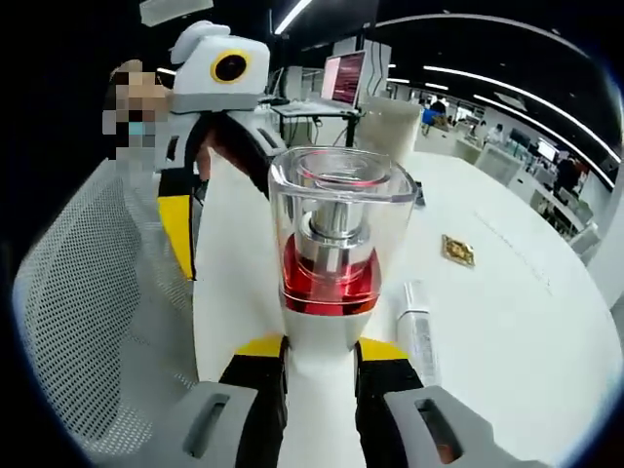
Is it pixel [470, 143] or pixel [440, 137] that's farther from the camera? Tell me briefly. Pixel [440, 137] is farther.
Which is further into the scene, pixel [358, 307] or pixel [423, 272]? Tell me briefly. Pixel [423, 272] is deeper.
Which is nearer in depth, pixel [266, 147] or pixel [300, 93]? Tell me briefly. pixel [266, 147]
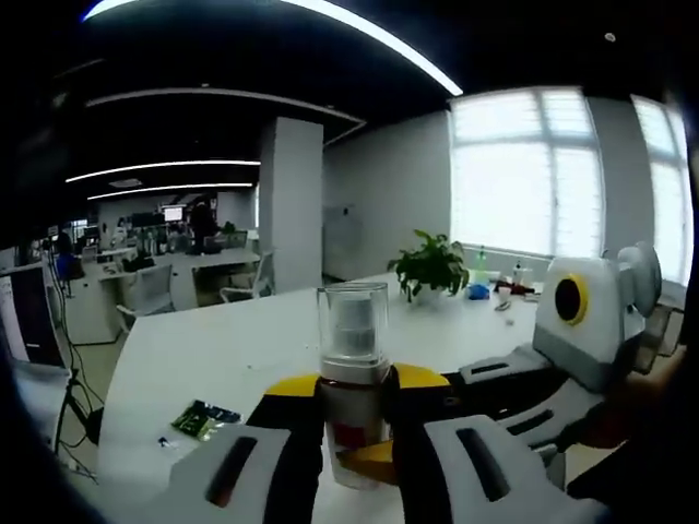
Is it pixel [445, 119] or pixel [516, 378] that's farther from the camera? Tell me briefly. Pixel [445, 119] is farther.
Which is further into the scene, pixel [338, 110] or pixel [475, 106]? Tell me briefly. Pixel [338, 110] is deeper.
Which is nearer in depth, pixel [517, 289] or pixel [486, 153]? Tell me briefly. pixel [517, 289]
